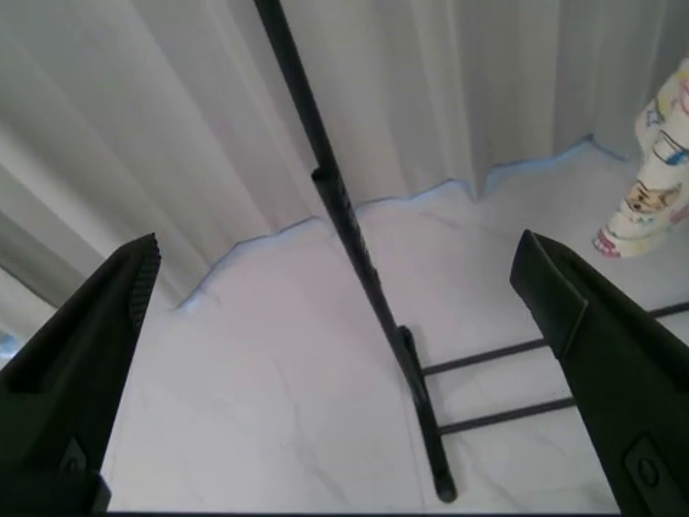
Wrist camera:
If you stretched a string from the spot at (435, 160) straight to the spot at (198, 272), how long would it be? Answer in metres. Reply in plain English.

I get 0.81 meters.

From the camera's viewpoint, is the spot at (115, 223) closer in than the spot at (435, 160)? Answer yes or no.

yes

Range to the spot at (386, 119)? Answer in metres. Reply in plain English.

1.27 meters from the camera.

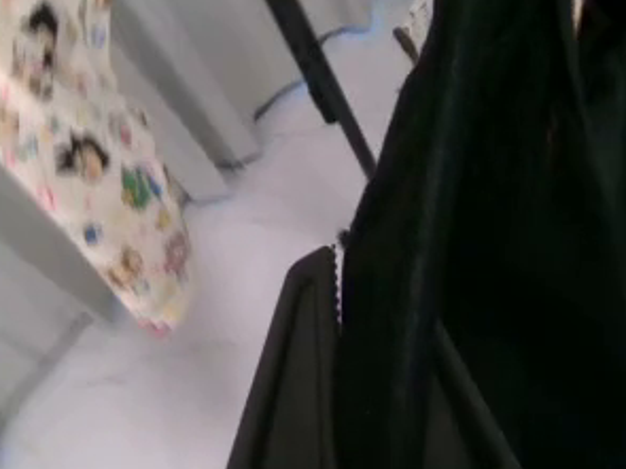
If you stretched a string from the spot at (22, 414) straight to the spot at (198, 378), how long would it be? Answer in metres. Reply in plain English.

I get 0.45 meters.

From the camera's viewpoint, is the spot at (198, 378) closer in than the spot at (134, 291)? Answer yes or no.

no

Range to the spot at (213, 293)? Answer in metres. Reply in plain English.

1.51 meters from the camera.

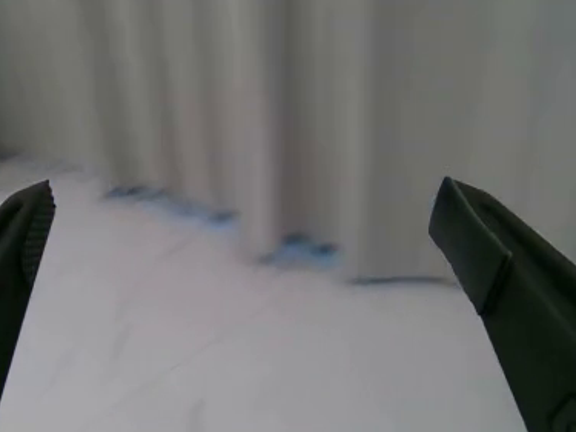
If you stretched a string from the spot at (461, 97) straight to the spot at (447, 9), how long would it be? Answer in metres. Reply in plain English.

I get 0.22 meters.

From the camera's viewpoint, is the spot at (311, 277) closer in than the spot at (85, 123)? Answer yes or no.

yes

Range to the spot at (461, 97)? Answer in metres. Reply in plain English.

1.38 meters from the camera.

